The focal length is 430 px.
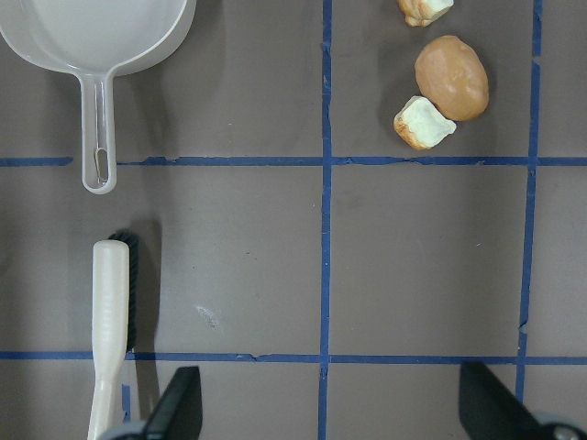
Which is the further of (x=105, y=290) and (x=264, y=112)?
(x=264, y=112)

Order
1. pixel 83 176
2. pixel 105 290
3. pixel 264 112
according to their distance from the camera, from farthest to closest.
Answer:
pixel 264 112 → pixel 105 290 → pixel 83 176

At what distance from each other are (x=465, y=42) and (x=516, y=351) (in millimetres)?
367

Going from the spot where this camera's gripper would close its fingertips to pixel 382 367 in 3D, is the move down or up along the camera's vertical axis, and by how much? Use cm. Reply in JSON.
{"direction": "down", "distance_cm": 12.0}

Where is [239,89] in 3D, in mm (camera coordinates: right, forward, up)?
(-64, 495, 152)

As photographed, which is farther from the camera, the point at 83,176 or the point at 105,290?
the point at 105,290

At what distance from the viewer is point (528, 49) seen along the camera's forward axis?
48.1cm

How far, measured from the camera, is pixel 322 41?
1.600 feet

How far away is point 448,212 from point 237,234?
250 millimetres

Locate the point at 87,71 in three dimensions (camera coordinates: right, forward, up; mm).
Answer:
(-239, 489, 170)

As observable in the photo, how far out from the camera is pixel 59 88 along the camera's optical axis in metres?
0.50

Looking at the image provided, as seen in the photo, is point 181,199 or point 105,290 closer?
point 105,290

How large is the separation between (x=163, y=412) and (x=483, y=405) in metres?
0.09

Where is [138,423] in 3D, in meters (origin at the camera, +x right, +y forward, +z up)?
(-0.195, 0.530, -0.253)

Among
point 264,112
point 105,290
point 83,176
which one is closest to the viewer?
point 83,176

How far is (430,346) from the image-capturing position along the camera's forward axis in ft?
1.68

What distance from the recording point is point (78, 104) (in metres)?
0.50

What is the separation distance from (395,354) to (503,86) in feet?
1.10

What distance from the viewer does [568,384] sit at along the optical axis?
0.51m

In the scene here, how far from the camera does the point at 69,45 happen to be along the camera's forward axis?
49.2cm

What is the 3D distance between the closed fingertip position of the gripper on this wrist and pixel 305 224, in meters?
0.35

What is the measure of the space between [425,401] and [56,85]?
1.903 feet

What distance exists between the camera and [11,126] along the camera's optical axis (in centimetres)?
50.6

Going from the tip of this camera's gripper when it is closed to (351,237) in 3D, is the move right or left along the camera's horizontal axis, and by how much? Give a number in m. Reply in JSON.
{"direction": "right", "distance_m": 0.055}

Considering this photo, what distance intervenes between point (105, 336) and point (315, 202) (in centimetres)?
27.8

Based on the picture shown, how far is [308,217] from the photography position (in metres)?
0.50

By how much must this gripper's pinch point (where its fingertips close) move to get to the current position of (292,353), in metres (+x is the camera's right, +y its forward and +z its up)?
(-0.016, 0.358, -0.104)
